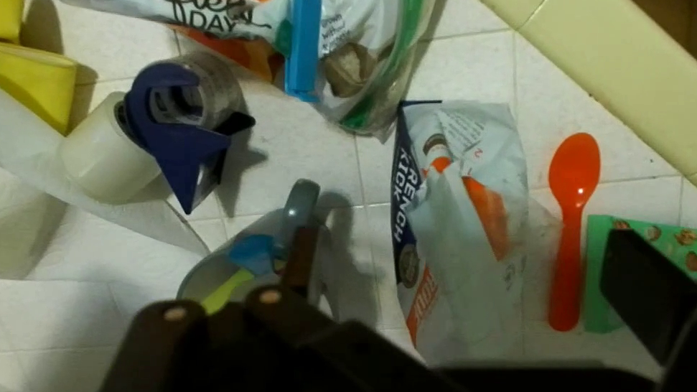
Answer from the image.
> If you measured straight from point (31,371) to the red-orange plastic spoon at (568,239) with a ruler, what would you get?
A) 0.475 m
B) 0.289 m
A) 0.475 m
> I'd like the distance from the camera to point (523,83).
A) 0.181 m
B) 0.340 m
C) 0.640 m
B) 0.340 m
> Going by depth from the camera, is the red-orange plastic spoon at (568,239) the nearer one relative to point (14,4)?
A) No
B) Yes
A) No
